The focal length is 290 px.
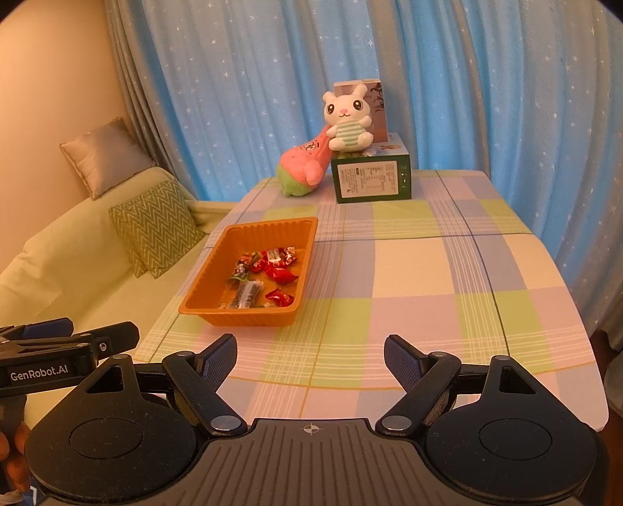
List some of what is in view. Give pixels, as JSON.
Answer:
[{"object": "tray", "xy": [203, 302]}]

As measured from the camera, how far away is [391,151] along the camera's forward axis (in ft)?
2.280

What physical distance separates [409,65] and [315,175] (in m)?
0.502

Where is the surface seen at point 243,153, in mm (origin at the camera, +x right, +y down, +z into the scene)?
(-325, -571, 1328)

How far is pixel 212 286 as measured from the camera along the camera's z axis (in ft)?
1.797

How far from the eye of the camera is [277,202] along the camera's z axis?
86.3cm

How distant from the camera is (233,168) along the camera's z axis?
1429mm

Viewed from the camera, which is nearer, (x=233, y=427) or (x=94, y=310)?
(x=233, y=427)

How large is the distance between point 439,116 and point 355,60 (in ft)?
1.183

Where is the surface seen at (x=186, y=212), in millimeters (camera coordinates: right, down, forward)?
(-645, -298, 1414)

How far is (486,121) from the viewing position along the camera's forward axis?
711 millimetres

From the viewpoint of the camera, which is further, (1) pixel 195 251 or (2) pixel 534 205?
(1) pixel 195 251

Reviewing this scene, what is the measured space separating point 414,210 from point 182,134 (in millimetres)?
1381

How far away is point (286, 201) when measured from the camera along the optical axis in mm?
859

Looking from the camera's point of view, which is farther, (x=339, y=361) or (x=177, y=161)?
(x=177, y=161)

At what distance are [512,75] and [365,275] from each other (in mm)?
833

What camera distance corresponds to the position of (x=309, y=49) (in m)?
0.865

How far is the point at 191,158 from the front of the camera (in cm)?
151.4
